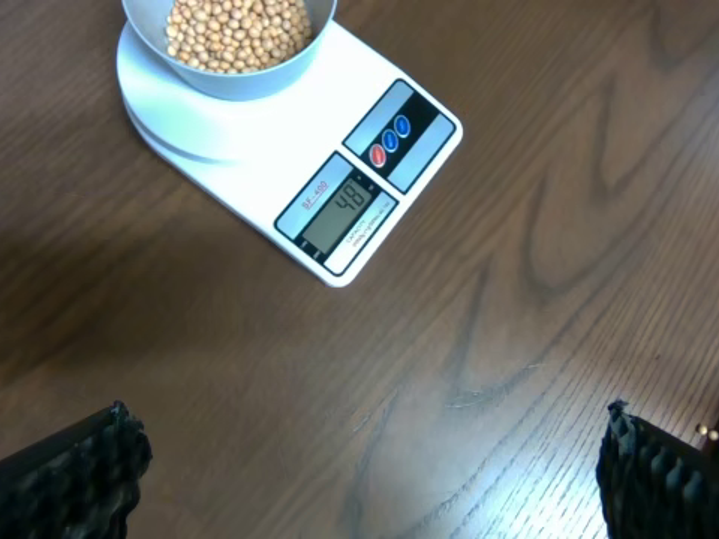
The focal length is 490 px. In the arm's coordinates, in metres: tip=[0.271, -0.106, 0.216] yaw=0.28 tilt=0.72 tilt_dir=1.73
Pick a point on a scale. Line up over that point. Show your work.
Scale: pixel (318, 157)
Going straight down, the gripper lands at: (335, 409)
Gap right in the picture ≈ -0.018 m
Gap up in the picture ≈ 0.162 m
Picture right, in the arm's axes = (cos(yaw), sin(yaw)) = (cos(0.28), sin(0.28)) = (0.961, 0.276)
Picture up, in the arm's axes = (-sin(yaw), cos(yaw)) = (-0.276, 0.961)
Move = gap right · picture right + gap up · picture up = -0.018 · (0.961, 0.276) + 0.162 · (-0.276, 0.961) = (-0.062, 0.151) m
New position = tip + move = (0.271, -0.106) + (-0.062, 0.151) = (0.209, 0.045) m
Length of the move = √((-0.062)² + 0.151²) = 0.163 m
Lined up before moving (within 0.02 m)? 0.163 ≥ 0.02, so no
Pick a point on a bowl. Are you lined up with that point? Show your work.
Bowl: pixel (244, 87)
Going straight down, the gripper lands at: (335, 409)
Gap right in the picture ≈ -0.060 m
Gap up in the picture ≈ 0.179 m
Picture right, in the arm's axes = (cos(yaw), sin(yaw)) = (cos(0.28), sin(0.28)) = (0.961, 0.276)
Picture up, in the arm's axes = (-sin(yaw), cos(yaw)) = (-0.276, 0.961)
Move = gap right · picture right + gap up · picture up = -0.060 · (0.961, 0.276) + 0.179 · (-0.276, 0.961) = (-0.107, 0.155) m
New position = tip + move = (0.271, -0.106) + (-0.107, 0.155) = (0.164, 0.049) m
Length of the move = √((-0.107)² + 0.155²) = 0.188 m
Lined up (within 0.02 m)? 0.188 ≥ 0.02, so no
